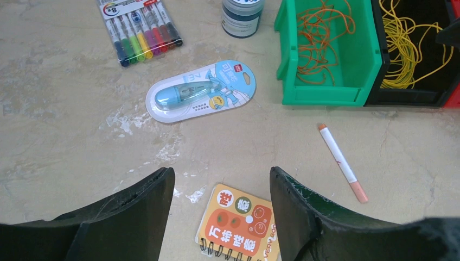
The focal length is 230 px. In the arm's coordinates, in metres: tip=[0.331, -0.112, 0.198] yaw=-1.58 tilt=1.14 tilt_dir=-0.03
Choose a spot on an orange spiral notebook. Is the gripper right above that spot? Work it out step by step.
Orange spiral notebook: at (237, 230)
Spot straight below the gripper: (219, 190)
Gap right in the picture ~ 0.024 m
Gap up in the picture ~ -0.051 m
Picture right, in the arm's axes = (cos(yaw), sin(yaw)) = (cos(-1.58), sin(-1.58)) = (-0.009, -1.000)
Picture up, in the arm's axes = (-sin(yaw), cos(yaw)) = (1.000, -0.009)
Move = gap right * picture right + gap up * picture up = 0.024 * (-0.009, -1.000) + (-0.051) * (1.000, -0.009) = (-0.051, -0.024) m
New position = tip + move = (0.331, -0.112) + (-0.051, -0.024) = (0.280, -0.136) m
Length of the move = sqrt((-0.051)**2 + (-0.024)**2) = 0.056 m
Lined up (within 0.02 m)? 0.056 >= 0.02, so no
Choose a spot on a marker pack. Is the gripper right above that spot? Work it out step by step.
Marker pack: at (141, 28)
Spot straight below the gripper: (219, 190)
Gap right in the picture ~ -0.128 m
Gap up in the picture ~ 0.244 m
Picture right, in the arm's axes = (cos(yaw), sin(yaw)) = (cos(-1.58), sin(-1.58)) = (-0.009, -1.000)
Picture up, in the arm's axes = (-sin(yaw), cos(yaw)) = (1.000, -0.009)
Move = gap right * picture right + gap up * picture up = -0.128 * (-0.009, -1.000) + 0.244 * (1.000, -0.009) = (0.245, 0.126) m
New position = tip + move = (0.331, -0.112) + (0.245, 0.126) = (0.576, 0.014) m
Length of the move = sqrt(0.245**2 + 0.126**2) = 0.276 m
Lined up (within 0.02 m)? 0.276 >= 0.02, so no
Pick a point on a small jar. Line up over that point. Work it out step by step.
Small jar: at (242, 11)
Spot straight below the gripper: (219, 190)
Gap right in the picture ~ 0.027 m
Gap up in the picture ~ 0.243 m
Picture right, in the arm's axes = (cos(yaw), sin(yaw)) = (cos(-1.58), sin(-1.58)) = (-0.009, -1.000)
Picture up, in the arm's axes = (-sin(yaw), cos(yaw)) = (1.000, -0.009)
Move = gap right * picture right + gap up * picture up = 0.027 * (-0.009, -1.000) + 0.243 * (1.000, -0.009) = (0.243, -0.029) m
New position = tip + move = (0.331, -0.112) + (0.243, -0.029) = (0.574, -0.141) m
Length of the move = sqrt(0.243**2 + (-0.029)**2) = 0.245 m
Lined up before the move (within 0.02 m)? 0.245 >= 0.02, so no
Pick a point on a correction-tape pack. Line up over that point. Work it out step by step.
Correction-tape pack: at (213, 89)
Spot straight below the gripper: (219, 190)
Gap right in the picture ~ -0.012 m
Gap up in the picture ~ 0.146 m
Picture right, in the arm's axes = (cos(yaw), sin(yaw)) = (cos(-1.58), sin(-1.58)) = (-0.009, -1.000)
Picture up, in the arm's axes = (-sin(yaw), cos(yaw)) = (1.000, -0.009)
Move = gap right * picture right + gap up * picture up = -0.012 * (-0.009, -1.000) + 0.146 * (1.000, -0.009) = (0.146, 0.011) m
New position = tip + move = (0.331, -0.112) + (0.146, 0.011) = (0.477, -0.101) m
Length of the move = sqrt(0.146**2 + 0.011**2) = 0.146 m
Lined up before the move (within 0.02 m)? 0.146 >= 0.02, so no
